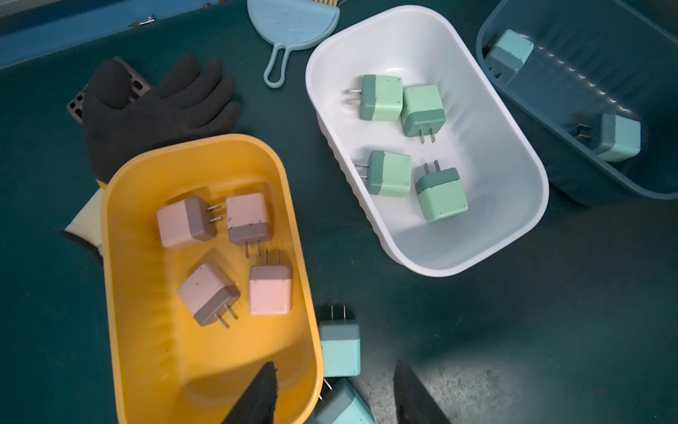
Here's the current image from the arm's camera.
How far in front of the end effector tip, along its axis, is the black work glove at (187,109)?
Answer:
~23 cm.
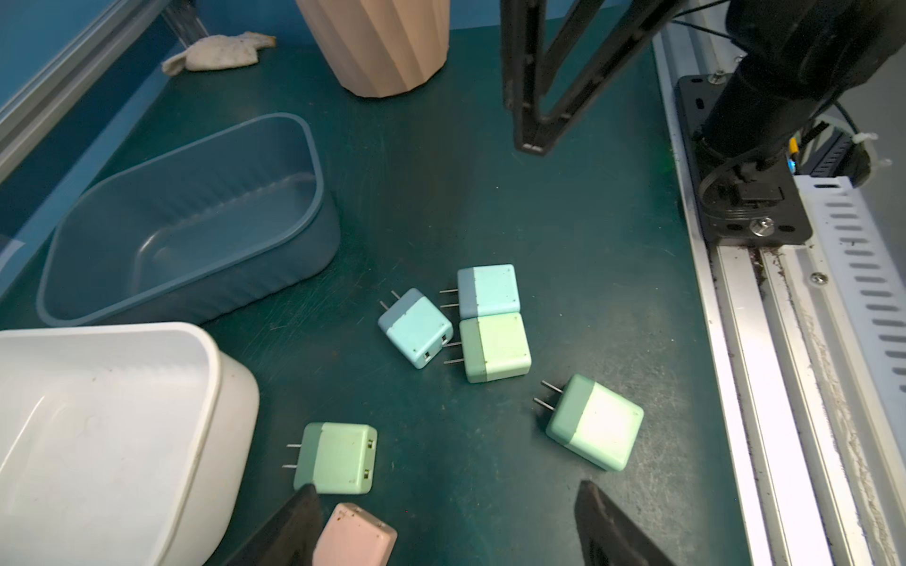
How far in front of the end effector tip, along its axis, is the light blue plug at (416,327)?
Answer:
~14 cm.
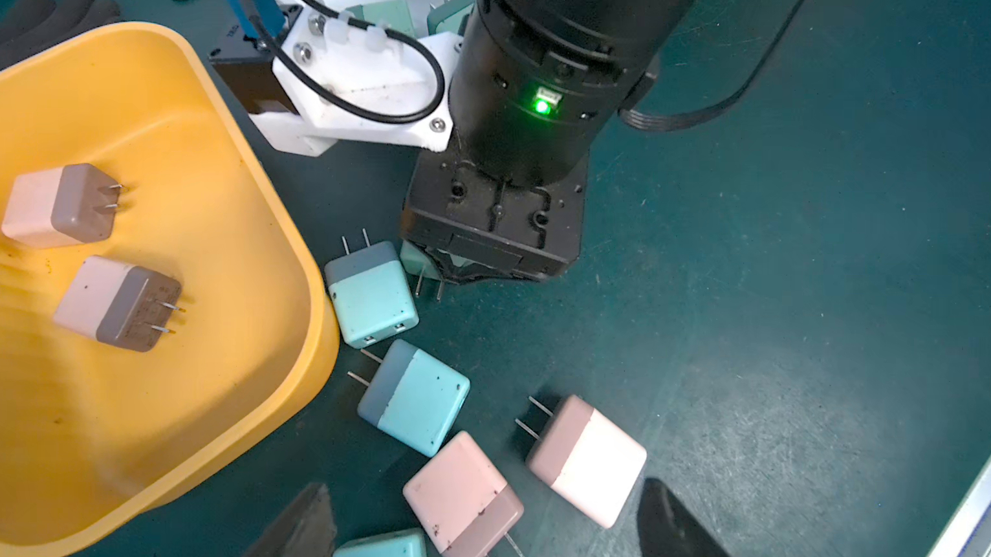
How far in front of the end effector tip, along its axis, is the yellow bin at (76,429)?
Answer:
~10 cm.
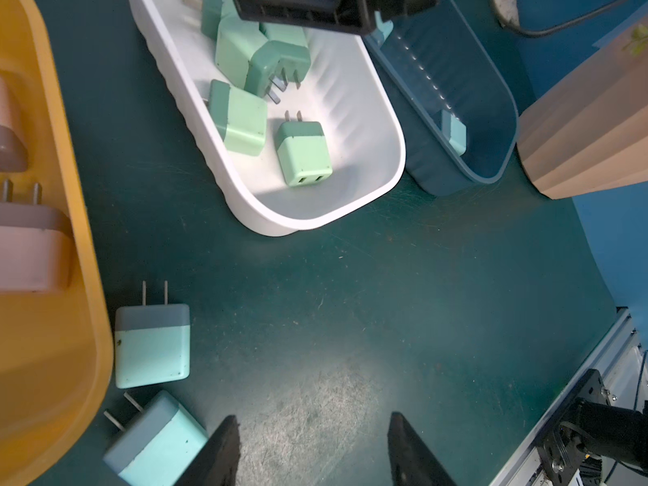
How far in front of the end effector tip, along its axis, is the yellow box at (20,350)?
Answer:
~5 cm.
